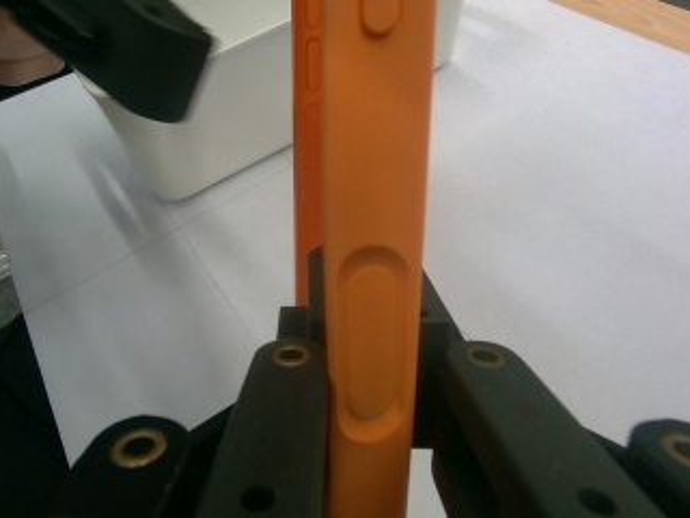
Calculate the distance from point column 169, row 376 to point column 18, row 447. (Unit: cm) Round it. They're about 12 centimetres apart.
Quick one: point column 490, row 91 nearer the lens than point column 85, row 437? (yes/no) No.
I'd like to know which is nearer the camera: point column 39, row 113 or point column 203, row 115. Point column 203, row 115 sits closer.
